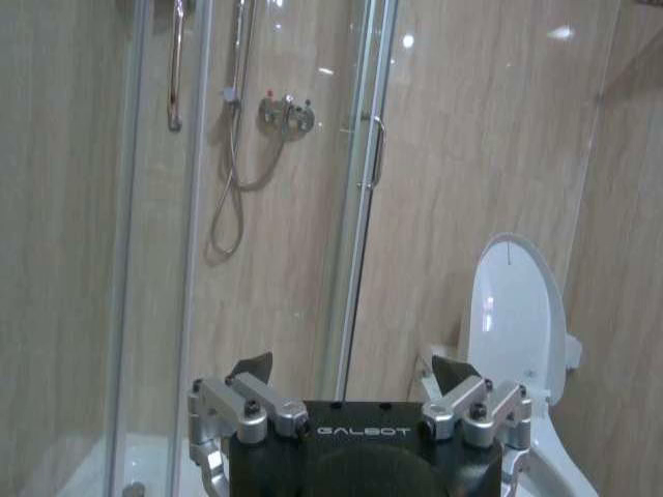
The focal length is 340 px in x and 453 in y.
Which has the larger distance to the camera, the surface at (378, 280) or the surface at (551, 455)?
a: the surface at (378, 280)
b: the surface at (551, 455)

a

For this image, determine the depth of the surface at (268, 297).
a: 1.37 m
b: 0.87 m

a

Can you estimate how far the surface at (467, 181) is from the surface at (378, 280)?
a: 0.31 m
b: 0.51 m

b

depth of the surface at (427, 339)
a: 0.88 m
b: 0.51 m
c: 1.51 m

c

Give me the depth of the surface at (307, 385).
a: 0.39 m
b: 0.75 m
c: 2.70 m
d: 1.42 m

d

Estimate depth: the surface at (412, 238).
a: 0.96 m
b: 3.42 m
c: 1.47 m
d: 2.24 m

c

